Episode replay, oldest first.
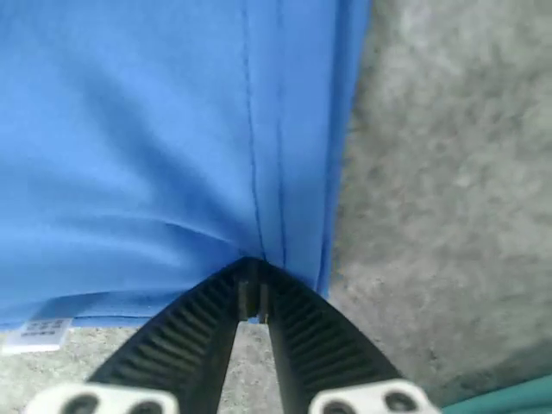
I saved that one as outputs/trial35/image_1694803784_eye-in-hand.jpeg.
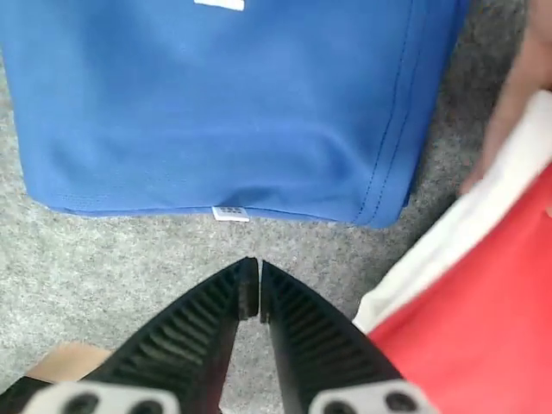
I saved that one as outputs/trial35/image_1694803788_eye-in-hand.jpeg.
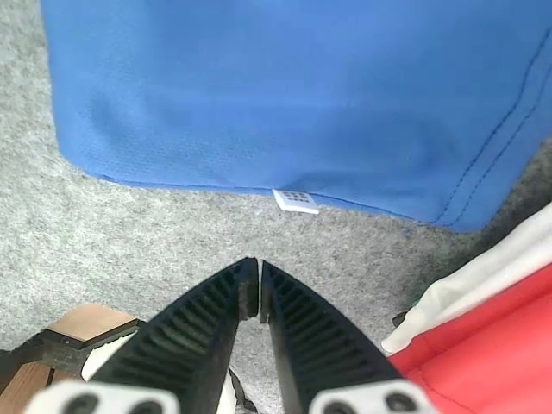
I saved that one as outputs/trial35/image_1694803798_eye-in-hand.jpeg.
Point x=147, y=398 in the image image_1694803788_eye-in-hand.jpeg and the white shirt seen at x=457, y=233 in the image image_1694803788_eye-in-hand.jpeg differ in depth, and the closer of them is point x=147, y=398 in the image image_1694803788_eye-in-hand.jpeg.
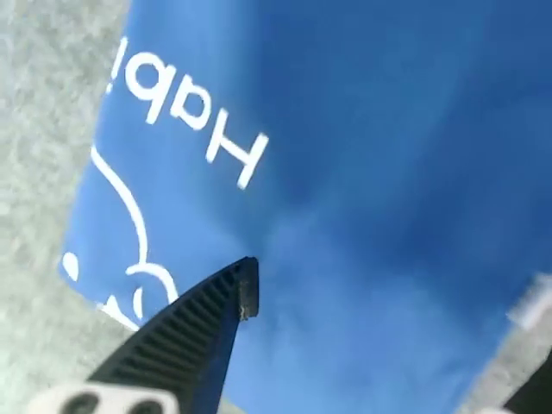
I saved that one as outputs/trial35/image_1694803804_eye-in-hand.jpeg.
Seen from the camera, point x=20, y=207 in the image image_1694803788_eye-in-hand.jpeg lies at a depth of 21.2 cm.
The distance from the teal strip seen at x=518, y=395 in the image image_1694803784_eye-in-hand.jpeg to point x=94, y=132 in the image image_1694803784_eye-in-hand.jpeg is 16.6 cm.
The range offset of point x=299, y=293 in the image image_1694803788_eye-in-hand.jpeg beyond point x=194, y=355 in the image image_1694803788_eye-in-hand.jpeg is 2.7 cm.
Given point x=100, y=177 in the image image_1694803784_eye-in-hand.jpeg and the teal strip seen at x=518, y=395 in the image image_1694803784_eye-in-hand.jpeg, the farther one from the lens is the teal strip seen at x=518, y=395 in the image image_1694803784_eye-in-hand.jpeg.
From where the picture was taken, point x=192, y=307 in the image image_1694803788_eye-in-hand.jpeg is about 10.5 cm away.
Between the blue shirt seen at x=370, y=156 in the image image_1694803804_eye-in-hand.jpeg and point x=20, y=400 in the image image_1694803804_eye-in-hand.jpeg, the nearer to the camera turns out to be the blue shirt seen at x=370, y=156 in the image image_1694803804_eye-in-hand.jpeg.
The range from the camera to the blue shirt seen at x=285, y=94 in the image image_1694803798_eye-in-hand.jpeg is 13.0 cm.
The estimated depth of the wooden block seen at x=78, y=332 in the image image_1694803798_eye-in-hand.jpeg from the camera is 27.2 cm.
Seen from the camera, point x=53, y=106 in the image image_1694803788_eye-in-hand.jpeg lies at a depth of 15.2 cm.
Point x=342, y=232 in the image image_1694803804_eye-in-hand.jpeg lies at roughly 12.7 cm from the camera.
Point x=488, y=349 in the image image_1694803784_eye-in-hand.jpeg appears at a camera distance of 14.0 cm.
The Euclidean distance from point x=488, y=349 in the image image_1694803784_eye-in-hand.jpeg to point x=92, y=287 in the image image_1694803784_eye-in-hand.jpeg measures 13.9 cm.
